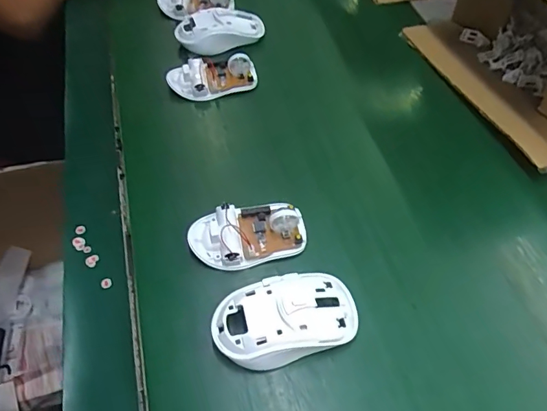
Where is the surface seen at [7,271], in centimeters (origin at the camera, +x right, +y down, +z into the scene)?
(-56.3, 14.0, 93.0)

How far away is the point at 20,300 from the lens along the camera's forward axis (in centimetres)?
89.9

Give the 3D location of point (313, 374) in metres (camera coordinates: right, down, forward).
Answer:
(0.029, 0.121, 0.316)

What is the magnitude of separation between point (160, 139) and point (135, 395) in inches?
10.91

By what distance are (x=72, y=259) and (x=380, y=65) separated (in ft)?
1.622

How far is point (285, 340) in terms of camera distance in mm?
303

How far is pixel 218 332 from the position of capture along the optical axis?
315 millimetres

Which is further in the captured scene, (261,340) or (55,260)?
(55,260)

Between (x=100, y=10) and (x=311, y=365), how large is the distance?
51.5 cm

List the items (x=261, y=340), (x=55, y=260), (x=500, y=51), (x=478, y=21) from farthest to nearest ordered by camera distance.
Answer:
(x=55, y=260), (x=478, y=21), (x=500, y=51), (x=261, y=340)

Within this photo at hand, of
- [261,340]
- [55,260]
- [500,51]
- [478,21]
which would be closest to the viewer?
[261,340]

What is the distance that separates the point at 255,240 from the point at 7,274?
31.18 inches

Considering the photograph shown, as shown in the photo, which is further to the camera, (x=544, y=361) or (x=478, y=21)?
(x=478, y=21)

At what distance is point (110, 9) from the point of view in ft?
1.863

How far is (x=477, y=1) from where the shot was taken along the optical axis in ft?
1.835

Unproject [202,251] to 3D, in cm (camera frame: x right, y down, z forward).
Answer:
(-5.9, 3.9, 36.6)

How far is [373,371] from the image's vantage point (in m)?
0.326

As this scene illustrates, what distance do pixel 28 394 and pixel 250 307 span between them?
15.28 inches

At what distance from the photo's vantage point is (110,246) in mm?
372

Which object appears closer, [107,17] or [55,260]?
[107,17]

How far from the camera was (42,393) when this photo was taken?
536 mm

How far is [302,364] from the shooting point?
0.320 m

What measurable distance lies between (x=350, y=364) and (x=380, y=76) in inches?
17.76
